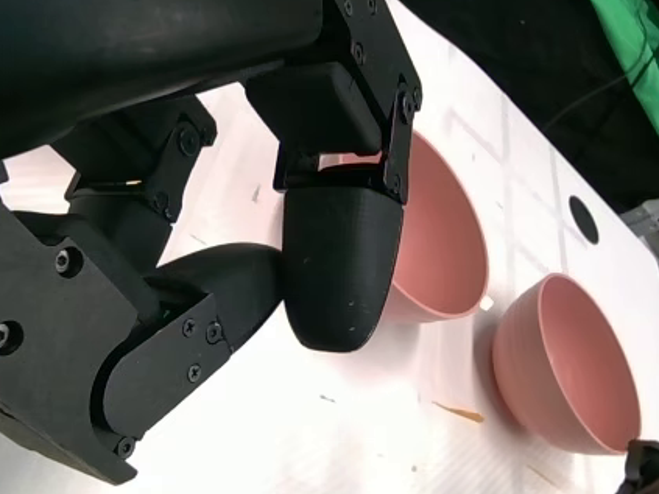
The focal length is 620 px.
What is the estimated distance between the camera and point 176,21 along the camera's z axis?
2.74 inches

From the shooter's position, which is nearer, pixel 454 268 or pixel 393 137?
pixel 393 137

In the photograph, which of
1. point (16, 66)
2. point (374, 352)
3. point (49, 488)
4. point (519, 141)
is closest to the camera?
point (16, 66)

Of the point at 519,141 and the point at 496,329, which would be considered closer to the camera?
the point at 496,329

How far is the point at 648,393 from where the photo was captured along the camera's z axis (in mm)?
597

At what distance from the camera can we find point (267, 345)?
289 millimetres

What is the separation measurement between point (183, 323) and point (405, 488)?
0.797 feet

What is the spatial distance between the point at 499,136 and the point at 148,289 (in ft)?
1.764

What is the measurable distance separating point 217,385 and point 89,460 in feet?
0.549

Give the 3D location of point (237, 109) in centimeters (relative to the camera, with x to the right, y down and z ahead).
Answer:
(-5.1, -7.6, 33.8)

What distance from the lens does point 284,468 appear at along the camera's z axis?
0.887 feet

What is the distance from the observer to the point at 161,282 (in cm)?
11.6

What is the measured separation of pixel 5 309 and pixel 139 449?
0.549 feet

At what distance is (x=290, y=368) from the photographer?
0.965ft

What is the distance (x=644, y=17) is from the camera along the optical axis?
36.26 inches

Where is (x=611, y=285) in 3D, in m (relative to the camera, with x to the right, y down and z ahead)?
(0.294, 0.040, 0.645)

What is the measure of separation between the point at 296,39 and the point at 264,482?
21.5 cm

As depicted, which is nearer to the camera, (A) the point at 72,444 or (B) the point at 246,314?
(A) the point at 72,444

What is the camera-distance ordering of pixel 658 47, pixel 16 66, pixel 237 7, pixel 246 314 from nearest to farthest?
1. pixel 16 66
2. pixel 237 7
3. pixel 246 314
4. pixel 658 47

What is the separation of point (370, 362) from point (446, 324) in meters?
0.086

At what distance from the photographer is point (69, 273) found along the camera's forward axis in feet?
0.289

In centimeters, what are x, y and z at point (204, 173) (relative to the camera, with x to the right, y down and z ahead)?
(-6.1, -3.6, 30.2)

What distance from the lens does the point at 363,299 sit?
0.448ft
